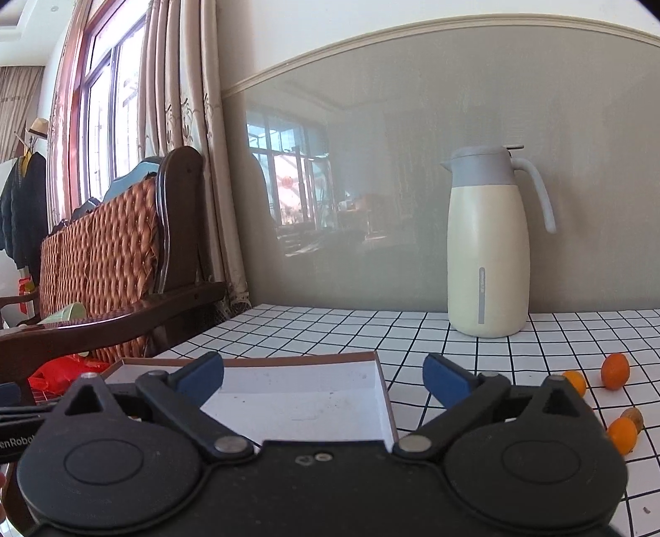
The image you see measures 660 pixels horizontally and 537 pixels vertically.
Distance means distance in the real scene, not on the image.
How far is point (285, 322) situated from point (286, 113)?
1.453ft

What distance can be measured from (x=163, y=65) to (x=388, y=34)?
0.630 meters

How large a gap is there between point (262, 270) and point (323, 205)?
0.725 ft

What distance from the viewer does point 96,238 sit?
2.577ft

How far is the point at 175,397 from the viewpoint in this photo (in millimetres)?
71

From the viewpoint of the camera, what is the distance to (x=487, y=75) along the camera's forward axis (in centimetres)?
42.7

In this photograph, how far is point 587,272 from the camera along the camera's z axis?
1.340 feet

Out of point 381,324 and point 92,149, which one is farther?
point 92,149

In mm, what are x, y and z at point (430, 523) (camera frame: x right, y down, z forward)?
(16, 40, 35)

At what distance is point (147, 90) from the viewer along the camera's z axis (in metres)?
0.688

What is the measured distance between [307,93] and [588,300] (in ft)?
2.247

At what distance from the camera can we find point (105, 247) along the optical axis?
730 millimetres

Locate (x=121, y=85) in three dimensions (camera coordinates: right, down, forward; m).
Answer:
(-1.065, -0.958, 1.133)

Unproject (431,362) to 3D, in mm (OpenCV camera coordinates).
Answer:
(42, 38, 119)

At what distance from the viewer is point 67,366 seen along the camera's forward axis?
21.67 inches

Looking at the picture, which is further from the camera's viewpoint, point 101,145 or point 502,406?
point 101,145

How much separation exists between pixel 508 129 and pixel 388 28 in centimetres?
30.6

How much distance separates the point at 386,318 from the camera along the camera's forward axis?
534 mm

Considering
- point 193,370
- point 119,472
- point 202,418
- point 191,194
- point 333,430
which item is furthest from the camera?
point 191,194

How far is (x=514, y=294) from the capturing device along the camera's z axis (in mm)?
376

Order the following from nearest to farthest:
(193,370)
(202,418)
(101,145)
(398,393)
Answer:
(202,418), (193,370), (398,393), (101,145)

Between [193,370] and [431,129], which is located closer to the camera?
[193,370]

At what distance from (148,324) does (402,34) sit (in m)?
0.732
